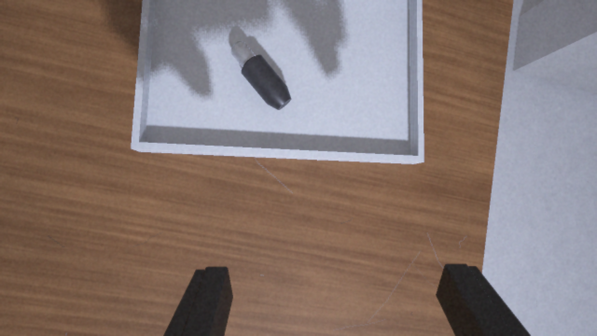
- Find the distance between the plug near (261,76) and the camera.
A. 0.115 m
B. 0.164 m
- B.
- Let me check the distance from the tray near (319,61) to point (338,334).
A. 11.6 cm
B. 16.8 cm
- B.
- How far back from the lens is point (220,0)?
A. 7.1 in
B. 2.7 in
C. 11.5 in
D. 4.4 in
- A.
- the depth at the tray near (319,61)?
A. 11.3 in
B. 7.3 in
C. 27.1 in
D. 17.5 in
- B.
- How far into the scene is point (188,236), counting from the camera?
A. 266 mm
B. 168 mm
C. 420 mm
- B.
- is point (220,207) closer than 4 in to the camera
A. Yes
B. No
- B.
